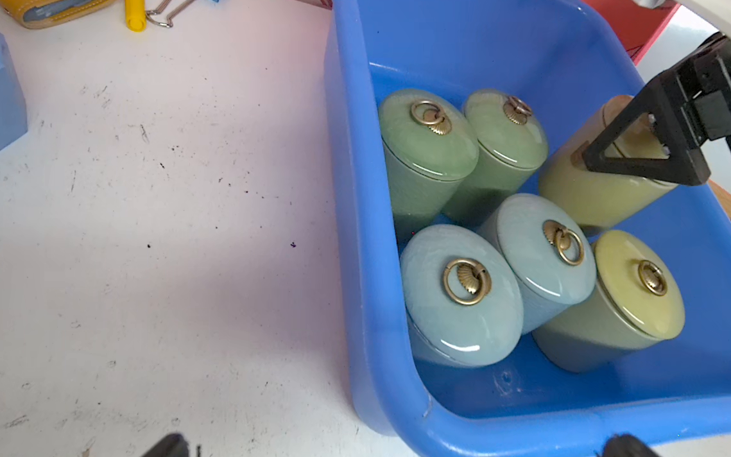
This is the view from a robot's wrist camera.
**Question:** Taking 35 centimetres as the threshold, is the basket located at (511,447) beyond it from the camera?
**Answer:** No.

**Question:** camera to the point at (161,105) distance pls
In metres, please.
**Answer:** I'd say 0.344 metres.

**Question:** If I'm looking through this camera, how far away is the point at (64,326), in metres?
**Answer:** I'd say 0.249 metres.

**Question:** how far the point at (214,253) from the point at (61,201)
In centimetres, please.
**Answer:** The distance is about 9.5 centimetres.

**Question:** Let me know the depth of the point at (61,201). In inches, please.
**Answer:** The point at (61,201) sits about 11.1 inches away.

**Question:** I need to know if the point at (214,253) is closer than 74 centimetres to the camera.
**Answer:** Yes.

